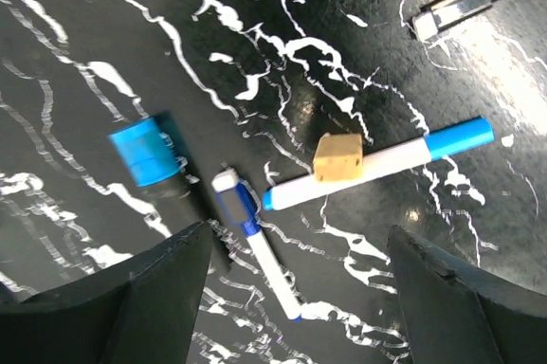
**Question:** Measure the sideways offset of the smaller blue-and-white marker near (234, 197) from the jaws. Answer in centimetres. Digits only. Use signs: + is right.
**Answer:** -3.8

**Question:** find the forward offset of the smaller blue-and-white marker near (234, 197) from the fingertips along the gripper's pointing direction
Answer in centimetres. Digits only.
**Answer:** 4.6

